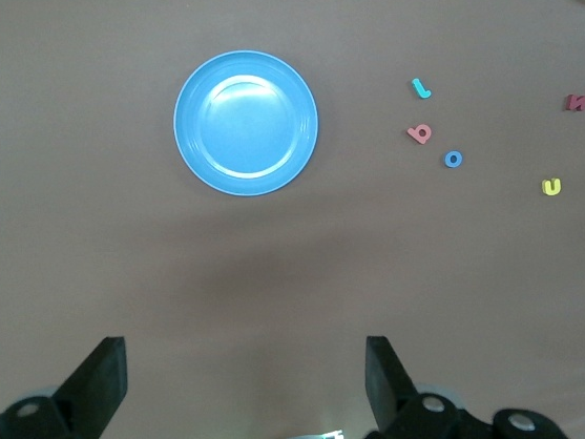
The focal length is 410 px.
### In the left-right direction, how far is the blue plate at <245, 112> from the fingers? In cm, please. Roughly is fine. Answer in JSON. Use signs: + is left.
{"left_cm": 3}

